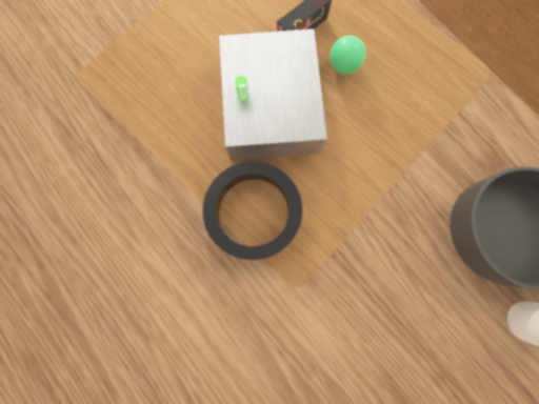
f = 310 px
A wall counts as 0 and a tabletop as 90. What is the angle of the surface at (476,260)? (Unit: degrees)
2°.
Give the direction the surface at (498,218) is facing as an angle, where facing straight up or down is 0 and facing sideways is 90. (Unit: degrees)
0°.
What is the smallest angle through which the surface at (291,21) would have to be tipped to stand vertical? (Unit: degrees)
89°.
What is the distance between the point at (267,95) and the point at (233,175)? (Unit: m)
0.091 m.
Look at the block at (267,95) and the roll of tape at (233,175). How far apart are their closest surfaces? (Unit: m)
0.011 m.
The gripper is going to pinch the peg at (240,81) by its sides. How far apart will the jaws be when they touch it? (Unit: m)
0.013 m.
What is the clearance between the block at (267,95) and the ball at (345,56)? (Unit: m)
0.021 m.
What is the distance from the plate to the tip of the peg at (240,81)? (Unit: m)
0.025 m.
